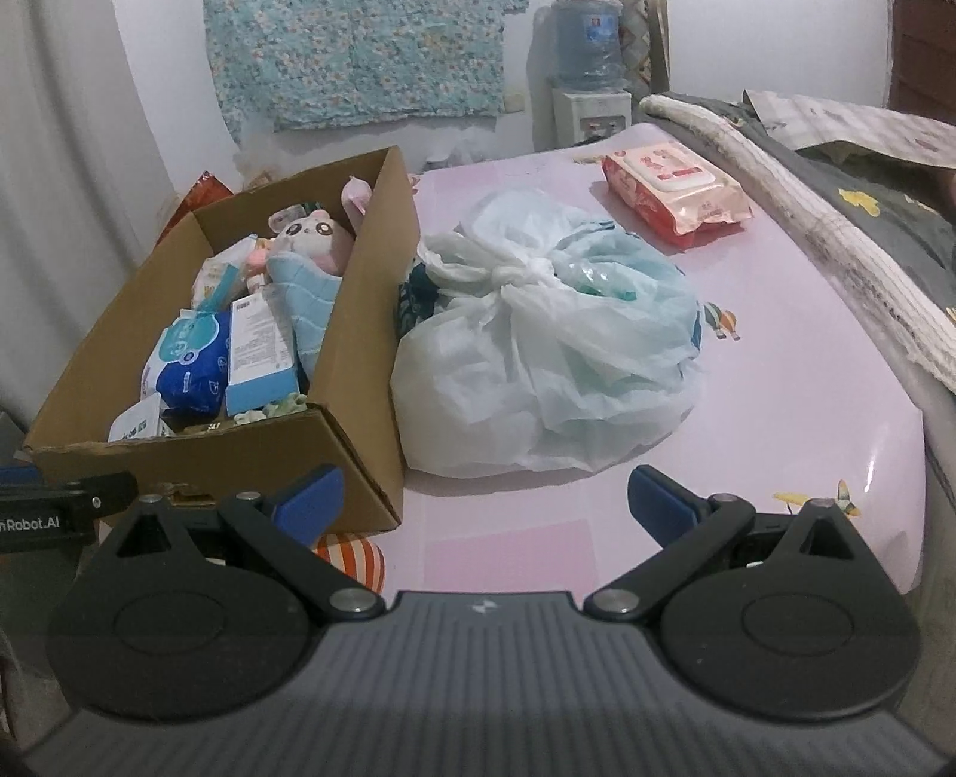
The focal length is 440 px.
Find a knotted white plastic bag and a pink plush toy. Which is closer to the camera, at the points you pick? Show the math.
Knotted white plastic bag: at (526, 370), depth: about 23.9 cm
Pink plush toy: at (316, 235), depth: about 42.6 cm
Compare the depths: 23.9 < 42.6
Closer: knotted white plastic bag
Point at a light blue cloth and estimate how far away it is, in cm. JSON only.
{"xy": [290, 63], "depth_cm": 128.7}
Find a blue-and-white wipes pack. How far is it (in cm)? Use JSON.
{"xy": [187, 368], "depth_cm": 34.5}
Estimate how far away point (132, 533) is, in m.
0.064
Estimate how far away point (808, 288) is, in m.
0.350
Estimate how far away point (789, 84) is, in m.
1.527
